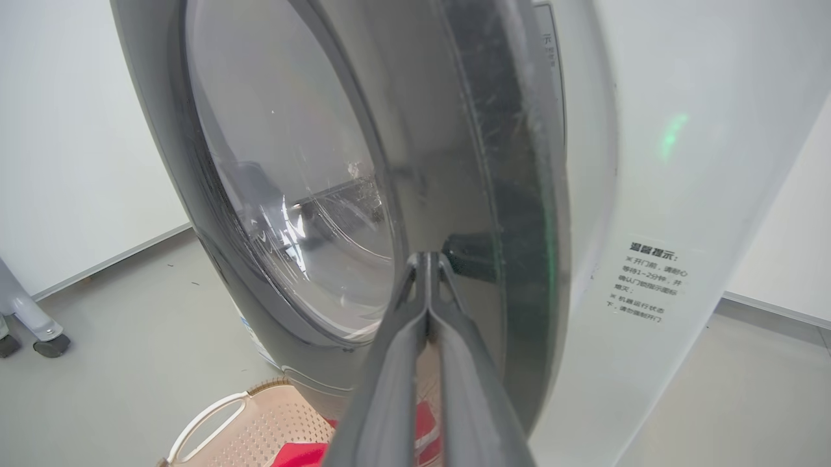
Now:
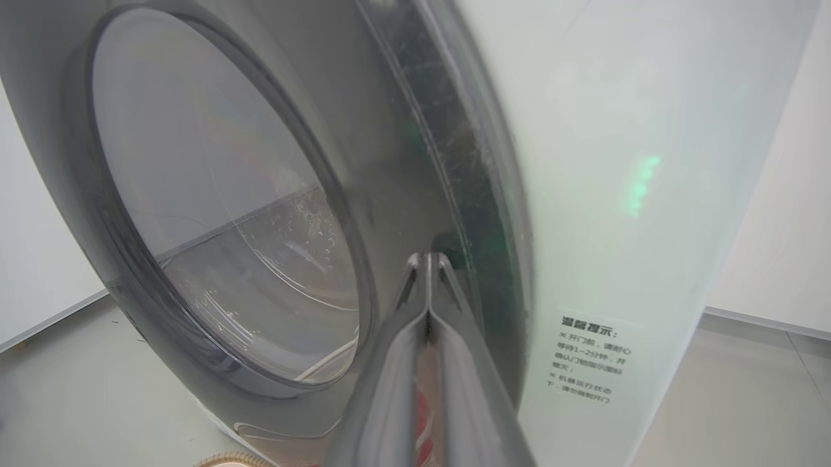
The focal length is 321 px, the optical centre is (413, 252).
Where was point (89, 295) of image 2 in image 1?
[149, 241]
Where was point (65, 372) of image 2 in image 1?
[129, 307]
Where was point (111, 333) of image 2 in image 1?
[169, 277]
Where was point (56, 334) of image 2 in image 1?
[119, 274]
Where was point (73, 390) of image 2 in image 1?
[137, 322]
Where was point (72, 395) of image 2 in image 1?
[136, 327]
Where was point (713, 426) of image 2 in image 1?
[733, 404]
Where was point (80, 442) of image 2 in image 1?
[146, 366]
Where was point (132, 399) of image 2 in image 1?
[190, 334]
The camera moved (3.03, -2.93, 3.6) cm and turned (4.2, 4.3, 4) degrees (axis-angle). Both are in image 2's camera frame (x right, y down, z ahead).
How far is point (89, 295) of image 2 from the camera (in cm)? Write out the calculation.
In image 1: (149, 241)
Lens distortion: too large to triangulate
Depth by eye ~ 86.3 cm
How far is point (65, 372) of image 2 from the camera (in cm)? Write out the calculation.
In image 1: (129, 307)
Lens distortion: too large to triangulate
Depth by eye ~ 70.5 cm
